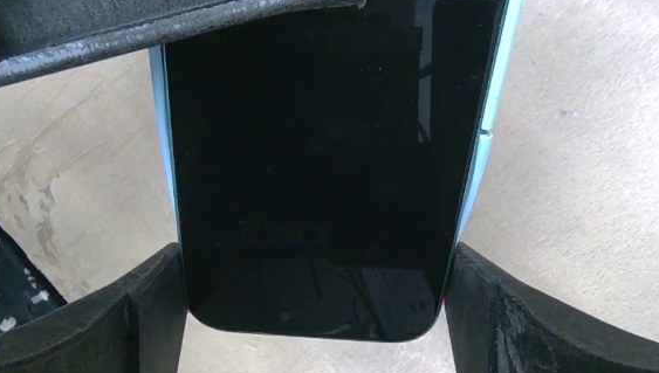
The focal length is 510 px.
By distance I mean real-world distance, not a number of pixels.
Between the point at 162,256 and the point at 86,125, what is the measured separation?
16.8 centimetres

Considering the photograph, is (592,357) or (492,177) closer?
(592,357)

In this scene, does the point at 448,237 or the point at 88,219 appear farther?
the point at 88,219

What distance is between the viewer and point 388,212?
0.12 m

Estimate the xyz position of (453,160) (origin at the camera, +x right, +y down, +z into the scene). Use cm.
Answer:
(2.9, -0.6, 11.8)

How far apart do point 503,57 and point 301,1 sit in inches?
1.82

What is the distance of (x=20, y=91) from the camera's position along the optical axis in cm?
27.5

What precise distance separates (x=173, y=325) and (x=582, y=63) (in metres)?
0.17

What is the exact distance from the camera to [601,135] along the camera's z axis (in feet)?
0.65

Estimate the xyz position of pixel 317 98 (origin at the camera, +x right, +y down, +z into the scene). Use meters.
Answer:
(-0.003, -0.019, 0.113)

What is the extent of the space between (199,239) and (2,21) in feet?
0.21

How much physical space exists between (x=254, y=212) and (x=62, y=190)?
0.19 meters

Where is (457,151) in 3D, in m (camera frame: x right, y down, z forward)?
(0.029, -0.008, 0.117)

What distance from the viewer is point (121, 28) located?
0.09 metres

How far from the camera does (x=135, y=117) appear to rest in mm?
255

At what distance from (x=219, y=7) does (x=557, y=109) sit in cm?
15.6

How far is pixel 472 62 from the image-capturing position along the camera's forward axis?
0.11 m

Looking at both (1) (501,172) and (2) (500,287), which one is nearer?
(2) (500,287)

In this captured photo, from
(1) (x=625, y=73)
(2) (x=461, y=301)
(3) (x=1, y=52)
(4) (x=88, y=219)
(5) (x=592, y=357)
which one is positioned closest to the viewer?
(5) (x=592, y=357)

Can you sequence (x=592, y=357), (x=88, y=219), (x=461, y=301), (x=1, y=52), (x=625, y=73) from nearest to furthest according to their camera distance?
(x=592, y=357)
(x=1, y=52)
(x=461, y=301)
(x=625, y=73)
(x=88, y=219)

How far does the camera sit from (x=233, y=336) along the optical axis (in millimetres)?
246

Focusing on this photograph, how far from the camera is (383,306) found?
0.449ft

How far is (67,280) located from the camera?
0.27 m
